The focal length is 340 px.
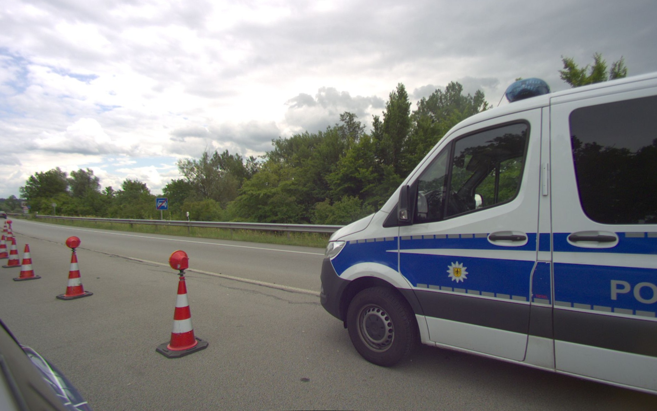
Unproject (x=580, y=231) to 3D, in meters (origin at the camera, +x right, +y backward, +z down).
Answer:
(1.69, -2.25, 0.17)

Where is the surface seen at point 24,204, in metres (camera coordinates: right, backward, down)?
(-67.13, -76.77, 0.05)

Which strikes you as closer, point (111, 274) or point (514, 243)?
point (514, 243)

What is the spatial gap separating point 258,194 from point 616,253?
19795 millimetres

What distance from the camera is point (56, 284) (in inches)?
272

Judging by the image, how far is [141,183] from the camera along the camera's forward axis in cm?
6478

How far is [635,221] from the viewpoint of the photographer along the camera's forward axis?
6.73 ft

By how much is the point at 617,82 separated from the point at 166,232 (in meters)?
22.2

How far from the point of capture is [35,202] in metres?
66.9

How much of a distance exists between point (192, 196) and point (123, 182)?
26264mm

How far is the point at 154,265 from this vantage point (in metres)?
9.12

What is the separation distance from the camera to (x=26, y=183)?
72.0 m

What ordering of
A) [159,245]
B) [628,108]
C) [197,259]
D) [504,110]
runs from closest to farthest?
[628,108] < [504,110] < [197,259] < [159,245]

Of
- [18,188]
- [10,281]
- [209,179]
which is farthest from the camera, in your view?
[18,188]

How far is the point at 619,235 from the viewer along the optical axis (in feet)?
6.92

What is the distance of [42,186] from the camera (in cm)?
7192

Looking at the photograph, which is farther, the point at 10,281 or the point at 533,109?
the point at 10,281

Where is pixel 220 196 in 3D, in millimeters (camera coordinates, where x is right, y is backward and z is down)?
(-15376, -51159, -1123)

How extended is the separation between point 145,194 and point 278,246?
158ft

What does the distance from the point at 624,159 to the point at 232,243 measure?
46.0 feet

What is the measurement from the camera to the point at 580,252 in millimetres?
2223

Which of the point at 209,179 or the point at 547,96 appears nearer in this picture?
the point at 547,96

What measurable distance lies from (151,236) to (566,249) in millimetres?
20564
